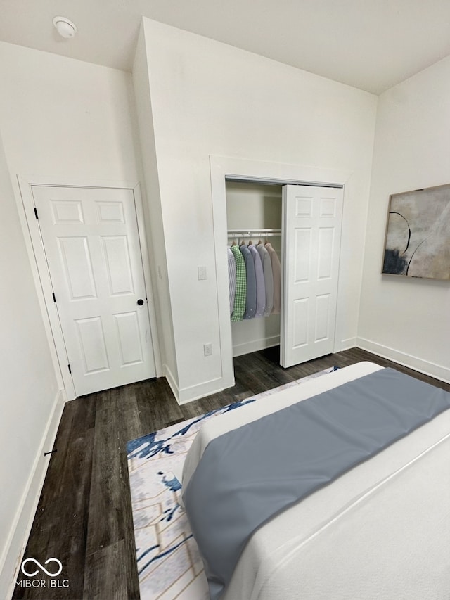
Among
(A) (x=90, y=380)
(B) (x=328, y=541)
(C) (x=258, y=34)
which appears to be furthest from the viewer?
(A) (x=90, y=380)

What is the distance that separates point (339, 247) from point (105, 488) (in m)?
2.97

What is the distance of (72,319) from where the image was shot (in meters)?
2.20

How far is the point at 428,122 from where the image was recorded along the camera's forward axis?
7.35 feet

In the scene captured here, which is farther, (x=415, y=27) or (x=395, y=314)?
(x=395, y=314)

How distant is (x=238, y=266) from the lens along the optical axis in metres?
2.43

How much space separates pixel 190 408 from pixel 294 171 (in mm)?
2386

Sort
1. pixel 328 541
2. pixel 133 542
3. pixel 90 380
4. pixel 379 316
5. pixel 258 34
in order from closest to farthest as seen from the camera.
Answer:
pixel 328 541 → pixel 133 542 → pixel 258 34 → pixel 90 380 → pixel 379 316

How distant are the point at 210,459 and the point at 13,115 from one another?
2.68 m

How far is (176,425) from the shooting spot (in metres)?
1.92

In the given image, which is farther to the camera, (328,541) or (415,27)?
(415,27)

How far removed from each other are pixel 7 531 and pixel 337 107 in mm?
3868

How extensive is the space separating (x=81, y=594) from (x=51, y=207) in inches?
94.1

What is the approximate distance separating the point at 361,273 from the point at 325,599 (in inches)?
120

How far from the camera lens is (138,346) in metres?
2.49

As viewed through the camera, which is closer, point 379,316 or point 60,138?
point 60,138

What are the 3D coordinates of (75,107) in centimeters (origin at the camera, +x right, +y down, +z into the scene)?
(-121, -155, 193)

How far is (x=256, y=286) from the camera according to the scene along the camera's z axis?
8.36ft

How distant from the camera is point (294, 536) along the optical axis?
0.69 meters

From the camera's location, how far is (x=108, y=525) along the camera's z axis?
1.24m

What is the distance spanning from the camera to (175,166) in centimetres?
181

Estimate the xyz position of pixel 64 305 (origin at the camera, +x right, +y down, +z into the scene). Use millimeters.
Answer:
(-1447, 51, 2152)

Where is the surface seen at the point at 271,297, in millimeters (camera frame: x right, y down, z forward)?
(525, -32, 2682)
